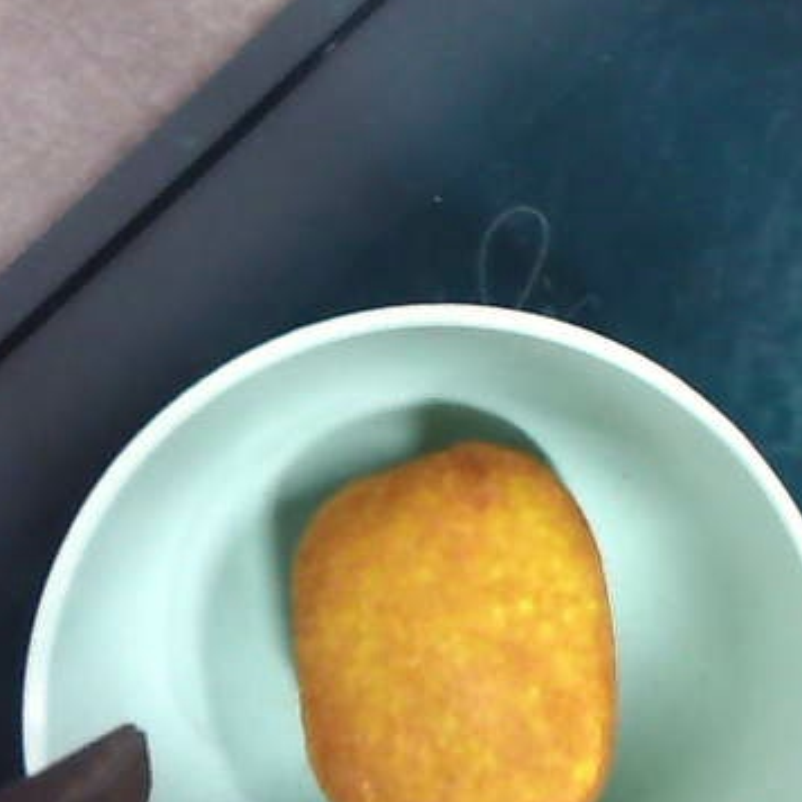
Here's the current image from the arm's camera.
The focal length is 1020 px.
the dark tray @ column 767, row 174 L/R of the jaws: Right
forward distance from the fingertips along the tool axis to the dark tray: 11.8 cm
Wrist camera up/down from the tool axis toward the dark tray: Up
